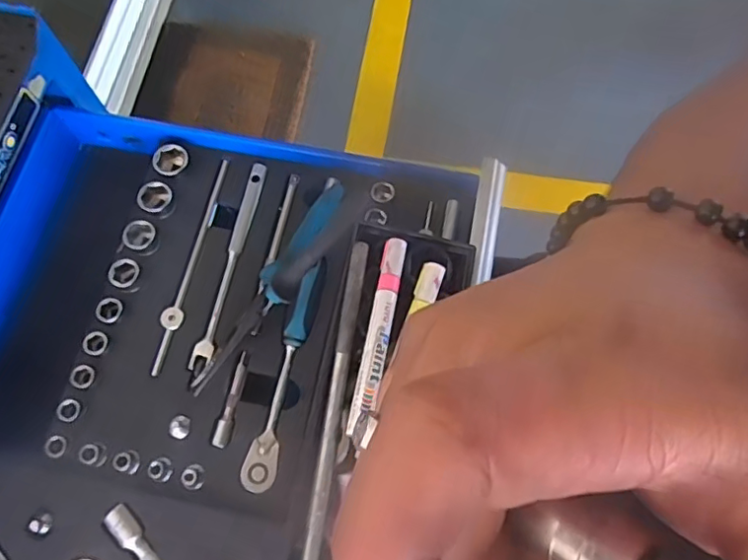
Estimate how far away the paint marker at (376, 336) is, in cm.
39.2
